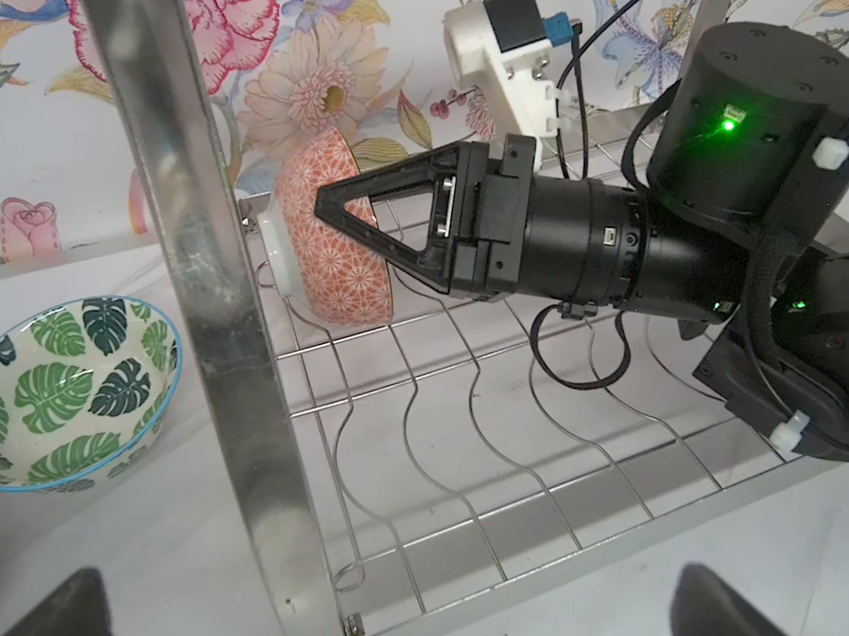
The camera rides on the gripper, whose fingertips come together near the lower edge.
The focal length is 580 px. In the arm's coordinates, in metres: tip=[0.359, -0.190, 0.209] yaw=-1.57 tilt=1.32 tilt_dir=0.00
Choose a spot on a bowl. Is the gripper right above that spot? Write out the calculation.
Bowl: at (343, 282)
Going straight down, the gripper lands: below the picture
Gap right in the picture ≈ -0.028 m
Gap up in the picture ≈ 0.187 m
Picture right, in the arm's axes = (cos(yaw), sin(yaw)) = (cos(-1.57), sin(-1.57)) = (0.001, -1.000)
Picture up, in the arm's axes = (-sin(yaw), cos(yaw)) = (1.000, 0.001)
Move = gap right × picture right + gap up × picture up = -0.028 × (0.001, -1.000) + 0.187 × (1.000, 0.001) = (0.187, 0.028) m
New position = tip + move = (0.359, -0.190) + (0.187, 0.028) = (0.546, -0.162) m
Length of the move = √(0.187² + 0.028²) = 0.189 m
Lined up (within 0.02 m)? 0.189 ≥ 0.02, so no
